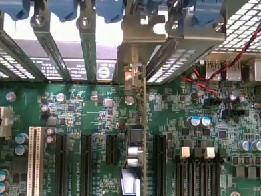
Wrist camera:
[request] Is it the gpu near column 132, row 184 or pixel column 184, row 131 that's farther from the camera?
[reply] pixel column 184, row 131
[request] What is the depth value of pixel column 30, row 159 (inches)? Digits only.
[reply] 7.9
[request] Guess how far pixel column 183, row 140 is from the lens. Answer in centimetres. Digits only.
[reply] 22.6
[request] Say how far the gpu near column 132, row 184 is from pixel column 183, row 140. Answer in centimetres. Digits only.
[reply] 10.8
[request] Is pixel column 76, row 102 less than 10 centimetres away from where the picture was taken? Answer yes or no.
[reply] No.
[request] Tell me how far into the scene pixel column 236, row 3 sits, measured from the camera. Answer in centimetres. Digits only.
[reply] 12.6
